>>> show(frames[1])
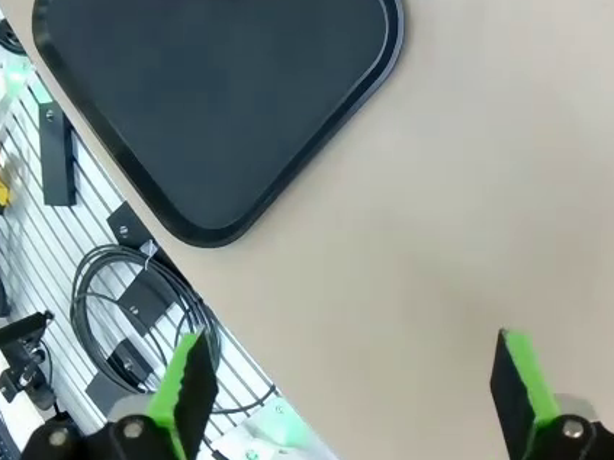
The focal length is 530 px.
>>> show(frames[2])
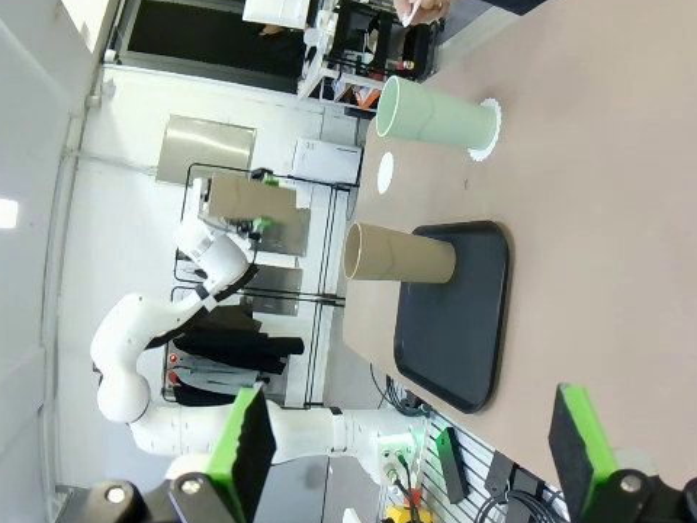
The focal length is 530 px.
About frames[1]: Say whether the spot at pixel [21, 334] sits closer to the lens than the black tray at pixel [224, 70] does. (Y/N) N
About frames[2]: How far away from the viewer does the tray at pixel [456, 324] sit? roughly 762 mm
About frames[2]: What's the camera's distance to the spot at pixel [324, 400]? roughly 4750 mm
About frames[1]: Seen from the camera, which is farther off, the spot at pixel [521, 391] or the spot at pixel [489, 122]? the spot at pixel [489, 122]
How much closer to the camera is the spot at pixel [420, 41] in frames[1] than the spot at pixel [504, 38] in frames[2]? 388 mm
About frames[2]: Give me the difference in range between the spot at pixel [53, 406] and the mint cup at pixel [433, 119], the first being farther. roughly 3428 mm
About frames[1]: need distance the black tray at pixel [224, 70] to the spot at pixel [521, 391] roughly 343 mm
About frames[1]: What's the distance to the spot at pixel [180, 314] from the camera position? roughly 644 mm
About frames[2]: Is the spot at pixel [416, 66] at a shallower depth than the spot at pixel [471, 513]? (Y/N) N
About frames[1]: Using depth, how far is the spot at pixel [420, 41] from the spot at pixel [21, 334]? roughly 594 mm
